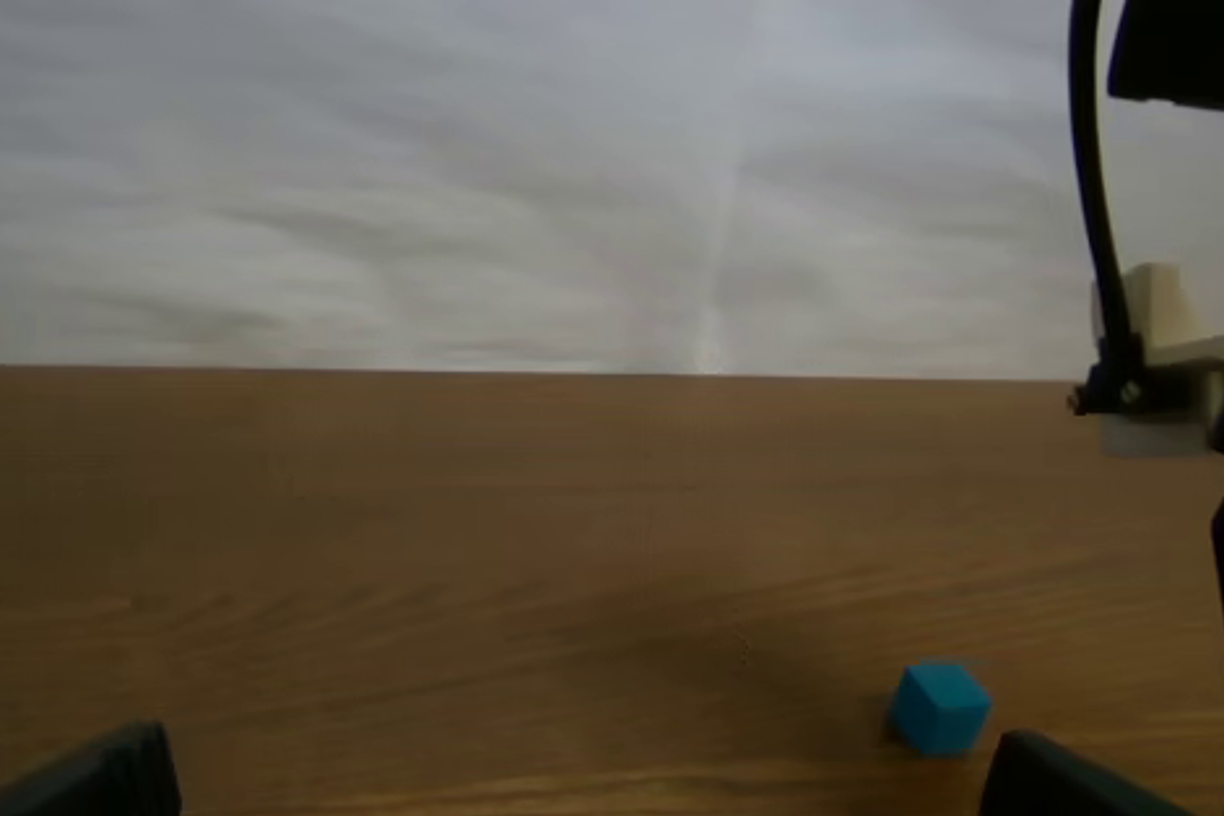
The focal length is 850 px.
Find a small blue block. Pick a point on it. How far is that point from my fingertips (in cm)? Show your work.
Where the fingertips would meet: pixel (571, 781), depth ≈ 9.6 cm
Small blue block: pixel (942, 702), depth ≈ 34.0 cm
Ahead = object depth - fingertip depth = 34.0 - 9.6 = 24.4 cm
Right of the fingertips ≈ 15.1 cm
Down from the fingertips ≈ 5.9 cm
Straight-line distance = √(ahead² + right² + down²) = √(24.4² + 15.1² + 5.9²) = 29.3 cm
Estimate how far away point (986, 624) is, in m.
0.432
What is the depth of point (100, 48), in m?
0.498
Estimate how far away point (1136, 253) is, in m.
0.709
